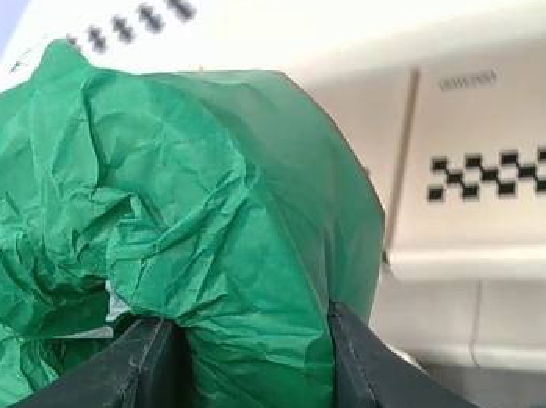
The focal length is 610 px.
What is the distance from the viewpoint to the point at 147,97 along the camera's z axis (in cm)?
11.1

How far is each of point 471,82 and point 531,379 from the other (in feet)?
0.911

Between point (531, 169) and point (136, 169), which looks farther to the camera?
point (531, 169)

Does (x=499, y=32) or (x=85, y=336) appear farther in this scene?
(x=499, y=32)

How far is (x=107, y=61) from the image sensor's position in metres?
0.366

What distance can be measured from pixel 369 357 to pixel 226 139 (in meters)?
0.045

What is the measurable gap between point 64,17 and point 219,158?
37.2 cm

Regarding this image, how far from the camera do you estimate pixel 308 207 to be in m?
0.124

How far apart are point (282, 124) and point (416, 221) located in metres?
0.318

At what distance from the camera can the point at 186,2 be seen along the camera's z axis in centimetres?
34.7

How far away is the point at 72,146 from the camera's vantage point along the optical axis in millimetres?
111

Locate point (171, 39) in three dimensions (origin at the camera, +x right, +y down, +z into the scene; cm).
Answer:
(-5.5, -8.8, 33.5)

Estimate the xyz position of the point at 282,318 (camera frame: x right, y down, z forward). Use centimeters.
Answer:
(0.2, 2.1, 11.1)

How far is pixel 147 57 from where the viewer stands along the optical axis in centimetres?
34.0

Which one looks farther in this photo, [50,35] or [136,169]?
[50,35]

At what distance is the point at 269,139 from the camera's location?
0.412 ft

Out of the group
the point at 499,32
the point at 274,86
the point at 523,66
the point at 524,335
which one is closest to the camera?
the point at 274,86

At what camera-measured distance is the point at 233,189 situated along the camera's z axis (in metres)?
0.109

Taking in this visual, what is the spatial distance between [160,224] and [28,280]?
33mm

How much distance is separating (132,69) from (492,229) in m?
0.247

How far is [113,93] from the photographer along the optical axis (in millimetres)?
111

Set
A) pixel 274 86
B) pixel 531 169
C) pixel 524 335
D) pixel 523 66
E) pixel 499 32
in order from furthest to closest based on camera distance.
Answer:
pixel 524 335 → pixel 523 66 → pixel 531 169 → pixel 499 32 → pixel 274 86

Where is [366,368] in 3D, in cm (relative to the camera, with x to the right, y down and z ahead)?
(1.5, 2.6, 9.6)
